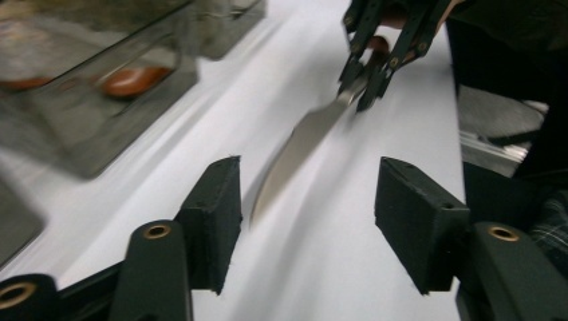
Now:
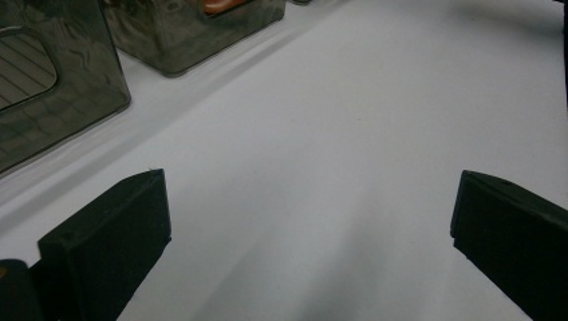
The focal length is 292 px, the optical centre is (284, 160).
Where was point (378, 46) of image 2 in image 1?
[295, 94]
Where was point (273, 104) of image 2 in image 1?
hidden
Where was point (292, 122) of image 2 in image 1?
hidden
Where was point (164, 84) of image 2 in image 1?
[82, 189]
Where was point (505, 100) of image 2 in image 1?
[411, 133]
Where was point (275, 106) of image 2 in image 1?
hidden
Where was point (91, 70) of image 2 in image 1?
out of view
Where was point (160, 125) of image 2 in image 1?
[84, 241]
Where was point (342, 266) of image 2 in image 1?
out of view
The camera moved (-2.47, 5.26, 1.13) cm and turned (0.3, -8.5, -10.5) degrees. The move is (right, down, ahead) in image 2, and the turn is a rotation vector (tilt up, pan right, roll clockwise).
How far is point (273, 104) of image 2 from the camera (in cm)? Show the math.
In image 1: hidden, so can't triangulate
Depth ≈ 20.8 cm
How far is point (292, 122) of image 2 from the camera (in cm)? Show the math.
In image 1: hidden, so can't triangulate
Depth ≈ 19.9 cm
